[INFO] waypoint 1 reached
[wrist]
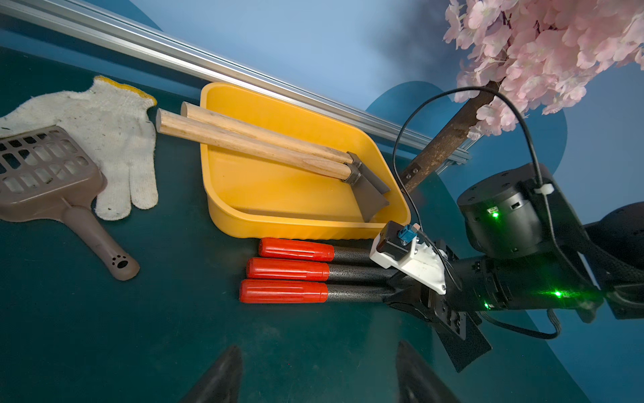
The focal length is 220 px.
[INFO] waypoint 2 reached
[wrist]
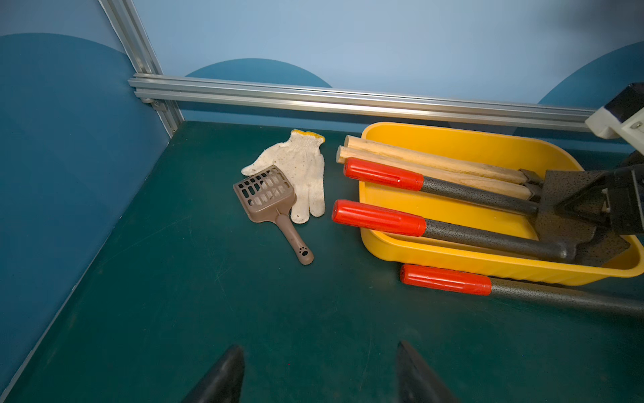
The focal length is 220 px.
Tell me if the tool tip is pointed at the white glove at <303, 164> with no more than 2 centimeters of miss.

no

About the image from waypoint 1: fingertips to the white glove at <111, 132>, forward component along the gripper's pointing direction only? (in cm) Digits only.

23.6

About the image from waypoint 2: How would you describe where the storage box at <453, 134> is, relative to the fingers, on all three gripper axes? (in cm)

right: 24.1, then up: 3.4, then forward: 35.6

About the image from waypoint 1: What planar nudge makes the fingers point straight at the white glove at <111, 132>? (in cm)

left: 25.9, then up: 5.2

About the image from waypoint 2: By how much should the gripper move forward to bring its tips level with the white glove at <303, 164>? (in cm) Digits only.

35.5

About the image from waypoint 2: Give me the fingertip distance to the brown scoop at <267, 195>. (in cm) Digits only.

28.7

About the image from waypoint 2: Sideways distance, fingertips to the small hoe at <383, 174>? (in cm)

right: 8.7

